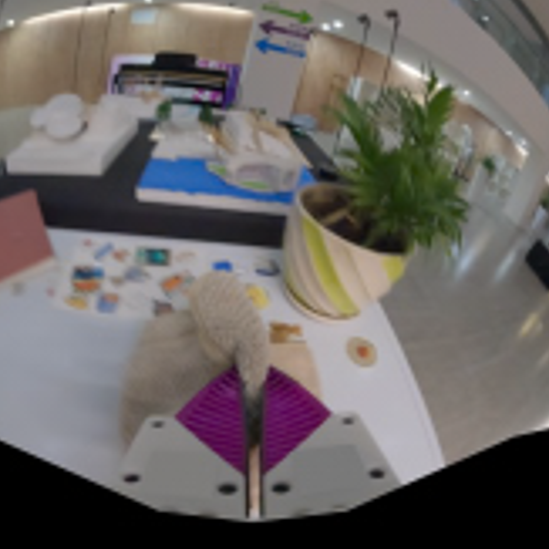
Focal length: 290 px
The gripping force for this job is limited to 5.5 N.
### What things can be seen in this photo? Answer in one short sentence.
There is a potted plant, a beige fabric item, a gripper, scattered small stickers or cutouts, a reddish box-like item, a screen and a sign with arrows.

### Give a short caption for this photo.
Gripper holding beige fabric above a white table

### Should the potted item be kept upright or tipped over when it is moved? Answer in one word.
Upright

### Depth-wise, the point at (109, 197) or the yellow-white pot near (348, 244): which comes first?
yellow-white pot near (348, 244)

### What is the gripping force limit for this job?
The gripping force limit is 5.5 N.

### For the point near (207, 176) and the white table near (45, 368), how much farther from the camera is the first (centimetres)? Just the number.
42.2

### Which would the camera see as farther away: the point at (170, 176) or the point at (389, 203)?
point at (170, 176)

